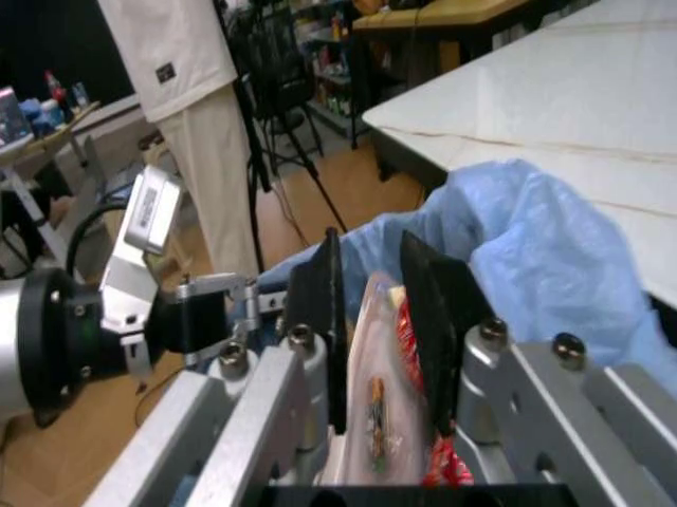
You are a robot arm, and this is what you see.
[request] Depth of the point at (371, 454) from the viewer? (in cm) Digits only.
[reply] 17
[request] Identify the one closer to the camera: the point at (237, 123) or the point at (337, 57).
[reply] point at (237, 123)
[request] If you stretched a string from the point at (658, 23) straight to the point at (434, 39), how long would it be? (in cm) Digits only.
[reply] 94
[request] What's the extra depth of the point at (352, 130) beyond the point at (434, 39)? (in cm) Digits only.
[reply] 120
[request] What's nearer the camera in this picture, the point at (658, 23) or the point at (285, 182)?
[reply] point at (658, 23)
